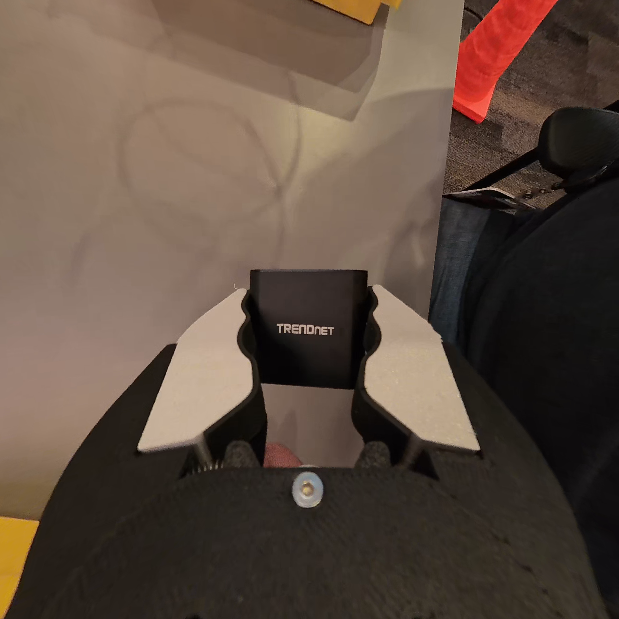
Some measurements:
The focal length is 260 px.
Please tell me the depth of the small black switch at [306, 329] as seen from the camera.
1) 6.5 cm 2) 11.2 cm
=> 2
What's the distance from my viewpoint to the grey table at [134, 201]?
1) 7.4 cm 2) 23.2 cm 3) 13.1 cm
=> 2
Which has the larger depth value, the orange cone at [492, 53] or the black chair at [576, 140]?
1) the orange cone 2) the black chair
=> 1
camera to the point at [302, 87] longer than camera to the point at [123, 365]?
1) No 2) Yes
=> 2
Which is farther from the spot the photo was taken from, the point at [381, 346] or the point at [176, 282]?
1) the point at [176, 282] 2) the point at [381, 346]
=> 1
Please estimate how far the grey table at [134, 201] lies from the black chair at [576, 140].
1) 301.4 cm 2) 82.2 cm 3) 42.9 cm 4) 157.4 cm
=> 3
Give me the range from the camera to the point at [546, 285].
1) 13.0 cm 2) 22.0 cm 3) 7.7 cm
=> 2
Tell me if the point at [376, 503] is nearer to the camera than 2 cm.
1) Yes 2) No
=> 2
